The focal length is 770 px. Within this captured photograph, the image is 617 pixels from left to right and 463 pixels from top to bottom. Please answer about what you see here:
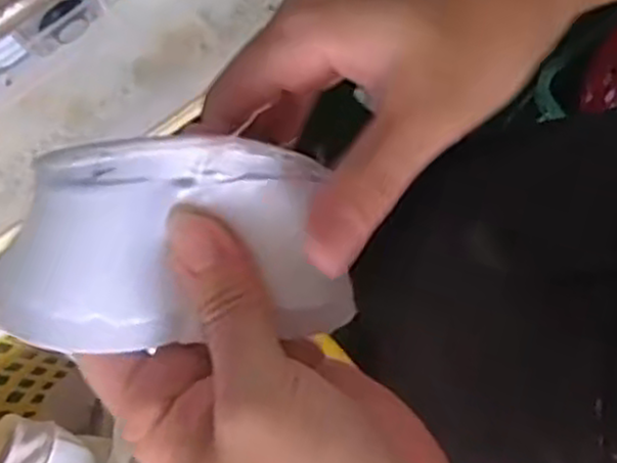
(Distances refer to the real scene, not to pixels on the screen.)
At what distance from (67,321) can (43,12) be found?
1.218ft

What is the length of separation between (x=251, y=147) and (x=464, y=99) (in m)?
0.065

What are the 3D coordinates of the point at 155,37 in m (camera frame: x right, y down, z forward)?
(-0.119, -0.151, 0.597)

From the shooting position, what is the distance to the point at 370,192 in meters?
0.226

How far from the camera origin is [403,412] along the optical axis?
243 mm

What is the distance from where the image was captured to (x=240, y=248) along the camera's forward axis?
0.233 metres

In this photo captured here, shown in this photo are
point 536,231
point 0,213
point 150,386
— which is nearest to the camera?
point 150,386

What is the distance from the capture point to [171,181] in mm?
225

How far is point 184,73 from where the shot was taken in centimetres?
58.8

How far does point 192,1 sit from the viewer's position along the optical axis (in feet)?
1.970

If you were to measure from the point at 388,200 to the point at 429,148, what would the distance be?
0.020m

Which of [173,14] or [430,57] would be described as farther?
[173,14]

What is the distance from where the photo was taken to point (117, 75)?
59.0cm

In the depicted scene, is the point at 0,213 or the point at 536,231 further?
the point at 0,213

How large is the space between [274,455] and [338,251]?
0.058 metres

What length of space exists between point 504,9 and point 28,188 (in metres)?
0.445

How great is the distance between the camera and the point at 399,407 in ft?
0.801

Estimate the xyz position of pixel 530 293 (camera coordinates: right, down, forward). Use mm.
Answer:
(98, 27, 340)

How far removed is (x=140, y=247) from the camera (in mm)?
225

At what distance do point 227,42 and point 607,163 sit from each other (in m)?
0.334

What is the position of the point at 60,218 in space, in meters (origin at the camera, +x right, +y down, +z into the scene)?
(-0.069, -0.004, 0.217)

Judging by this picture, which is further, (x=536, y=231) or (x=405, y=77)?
(x=536, y=231)

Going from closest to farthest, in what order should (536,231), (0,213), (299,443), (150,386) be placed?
(299,443) → (150,386) → (536,231) → (0,213)
